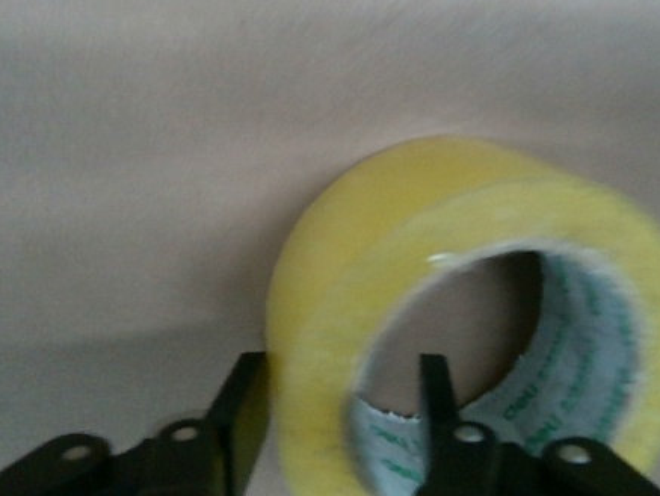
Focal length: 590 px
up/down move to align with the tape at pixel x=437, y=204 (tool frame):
up 62 millimetres
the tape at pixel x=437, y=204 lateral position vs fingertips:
right 22 millimetres
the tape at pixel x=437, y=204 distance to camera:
121 millimetres
